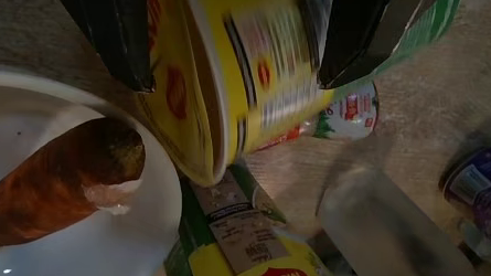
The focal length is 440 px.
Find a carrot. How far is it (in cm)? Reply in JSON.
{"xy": [73, 177], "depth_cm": 13.8}
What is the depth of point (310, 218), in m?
0.331
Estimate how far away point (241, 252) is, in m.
0.202
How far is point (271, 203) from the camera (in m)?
0.239
